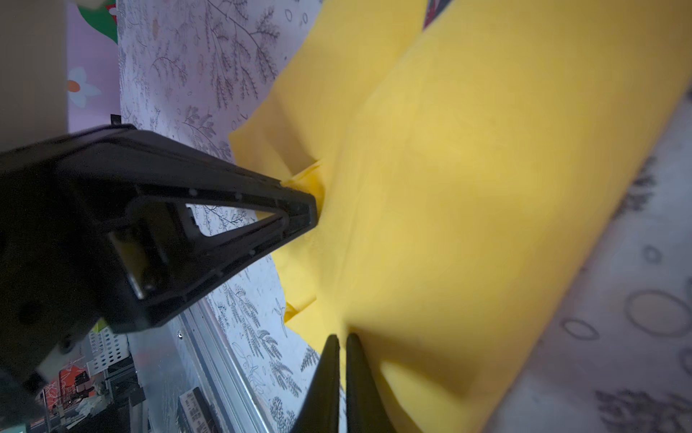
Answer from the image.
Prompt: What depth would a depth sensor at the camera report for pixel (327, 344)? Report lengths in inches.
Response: 3.4

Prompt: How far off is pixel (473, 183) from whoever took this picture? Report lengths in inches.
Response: 2.4

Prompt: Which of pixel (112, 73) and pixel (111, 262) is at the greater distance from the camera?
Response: pixel (112, 73)

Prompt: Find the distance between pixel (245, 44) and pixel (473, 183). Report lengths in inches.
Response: 5.9

